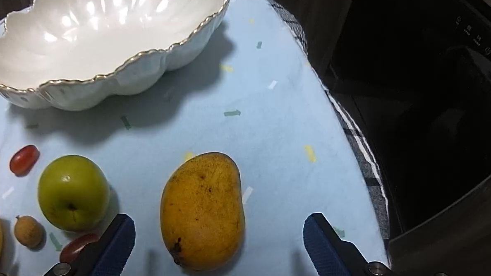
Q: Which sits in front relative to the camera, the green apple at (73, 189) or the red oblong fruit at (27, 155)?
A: The green apple.
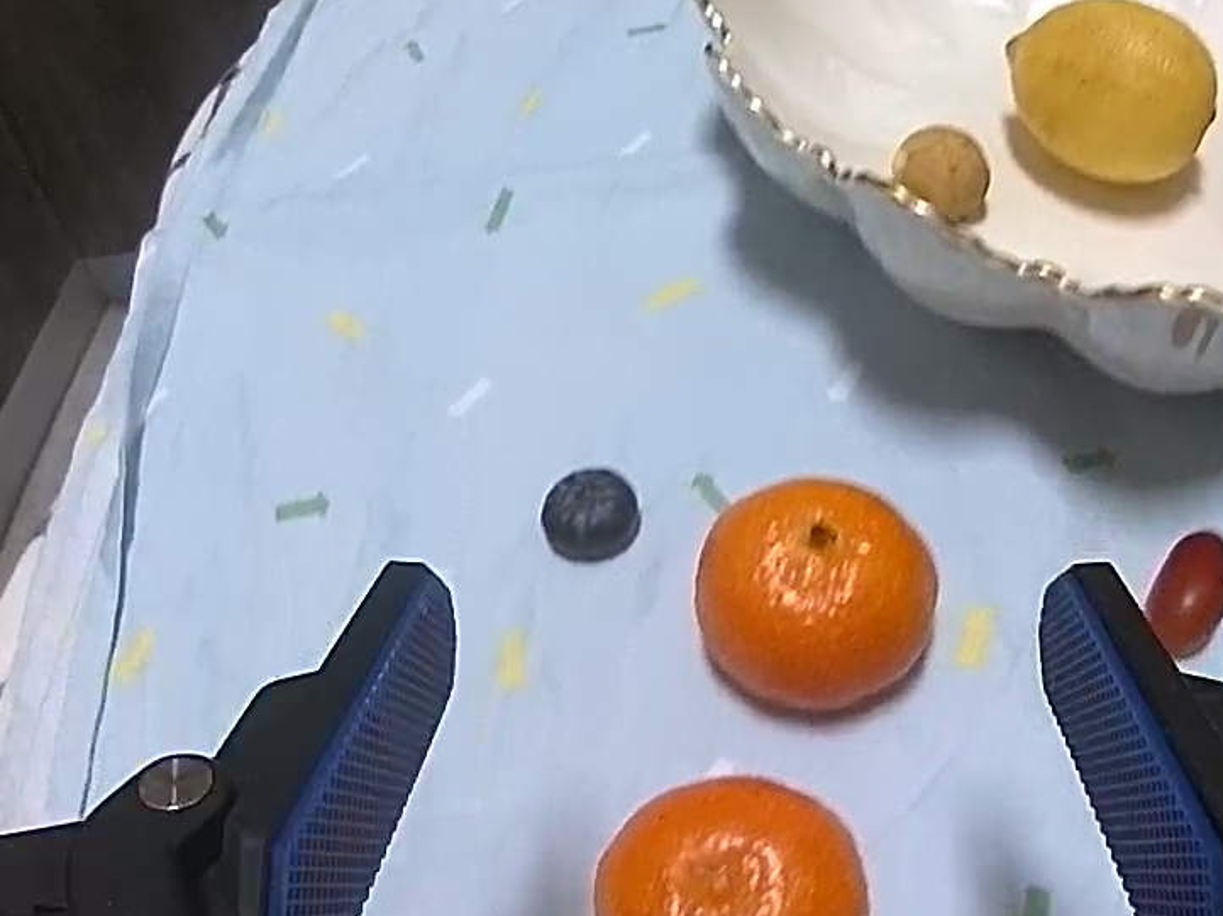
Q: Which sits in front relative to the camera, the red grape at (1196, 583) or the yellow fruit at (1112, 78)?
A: The red grape.
